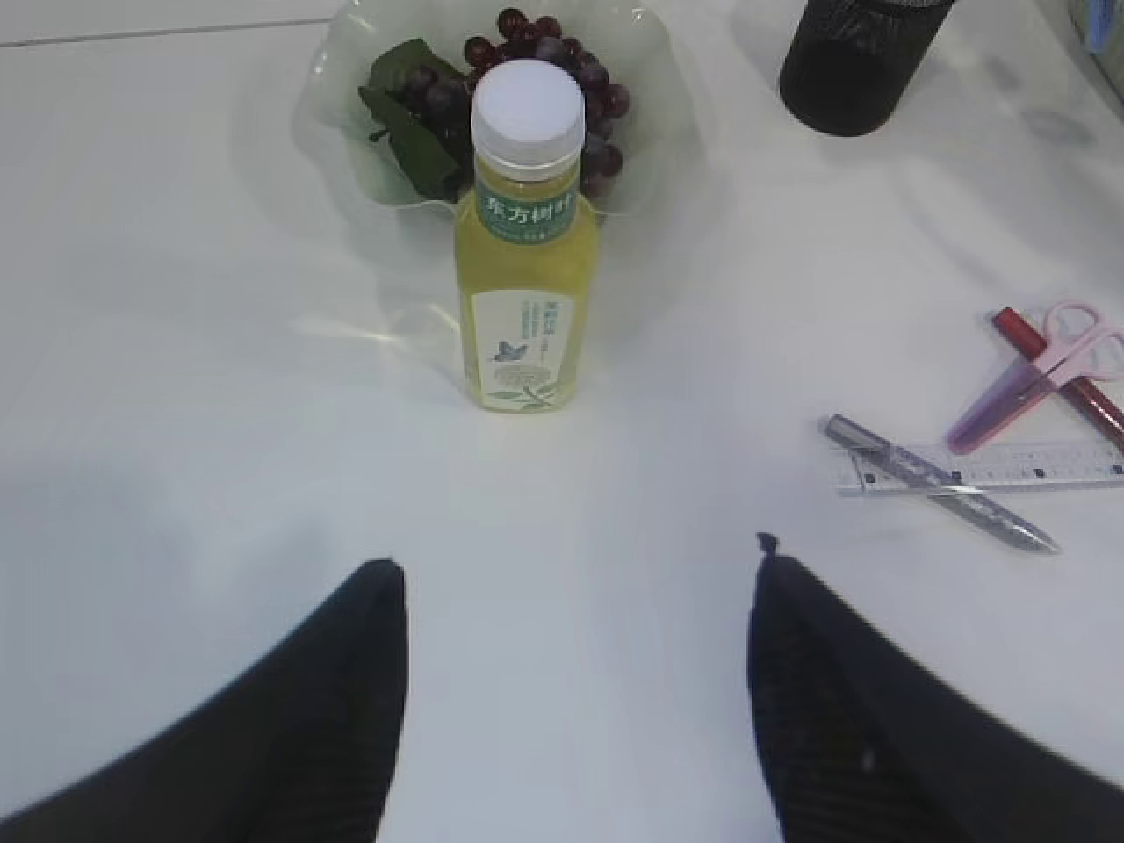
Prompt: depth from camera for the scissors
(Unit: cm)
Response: Around 48.9 centimeters.

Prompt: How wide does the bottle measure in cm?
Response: Around 5.9 centimeters.

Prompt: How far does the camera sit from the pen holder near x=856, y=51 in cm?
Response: Around 51.8 centimeters.

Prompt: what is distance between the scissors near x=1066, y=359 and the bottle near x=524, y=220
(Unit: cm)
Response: Around 34.1 centimeters.

